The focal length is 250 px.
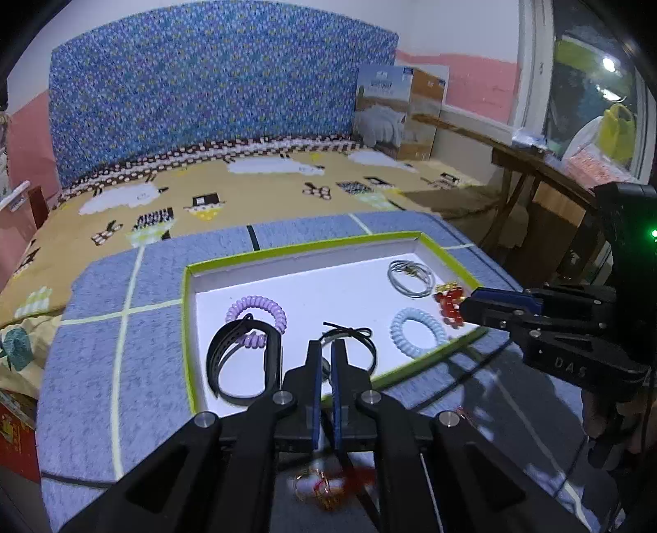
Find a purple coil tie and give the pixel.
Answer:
[263, 306]

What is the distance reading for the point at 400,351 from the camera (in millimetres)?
201

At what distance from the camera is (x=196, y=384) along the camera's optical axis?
0.461ft

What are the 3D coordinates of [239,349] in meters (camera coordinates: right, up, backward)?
(-0.067, -0.053, -0.187)

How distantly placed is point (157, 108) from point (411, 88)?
3.850 feet

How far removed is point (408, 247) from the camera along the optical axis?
1.022ft

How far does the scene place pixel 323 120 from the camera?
1.210m

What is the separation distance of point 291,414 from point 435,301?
0.727ft

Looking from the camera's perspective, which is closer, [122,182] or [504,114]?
[122,182]

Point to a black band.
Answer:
[246,365]

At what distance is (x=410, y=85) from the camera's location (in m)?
0.852

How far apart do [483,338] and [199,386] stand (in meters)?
0.258

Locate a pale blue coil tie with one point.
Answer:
[396, 334]

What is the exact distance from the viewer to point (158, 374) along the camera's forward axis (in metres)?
0.157

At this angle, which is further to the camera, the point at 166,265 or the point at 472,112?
the point at 472,112

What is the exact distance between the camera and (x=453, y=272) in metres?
0.266

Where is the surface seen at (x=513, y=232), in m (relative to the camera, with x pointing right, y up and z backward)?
(0.814, 0.213, -0.850)

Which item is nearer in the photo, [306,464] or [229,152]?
[306,464]

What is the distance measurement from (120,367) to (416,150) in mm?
1409

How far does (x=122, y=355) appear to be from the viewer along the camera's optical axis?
0.159 metres
